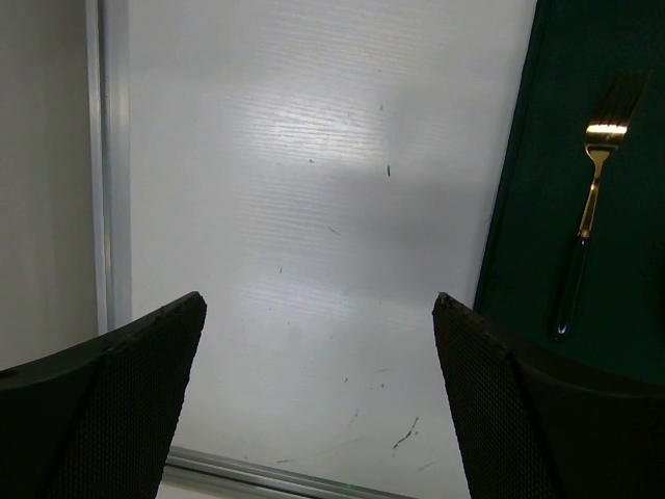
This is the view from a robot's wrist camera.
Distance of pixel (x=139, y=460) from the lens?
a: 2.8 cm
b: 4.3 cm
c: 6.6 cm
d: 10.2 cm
d
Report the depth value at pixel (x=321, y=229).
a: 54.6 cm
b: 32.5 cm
b
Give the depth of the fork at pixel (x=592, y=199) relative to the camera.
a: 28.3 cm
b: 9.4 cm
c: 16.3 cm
a
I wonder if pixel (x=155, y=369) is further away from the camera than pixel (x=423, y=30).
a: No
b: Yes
a
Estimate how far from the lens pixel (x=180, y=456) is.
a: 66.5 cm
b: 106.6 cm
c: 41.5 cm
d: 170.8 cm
c
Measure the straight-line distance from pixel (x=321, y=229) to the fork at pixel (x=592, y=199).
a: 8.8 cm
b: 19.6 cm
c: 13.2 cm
b
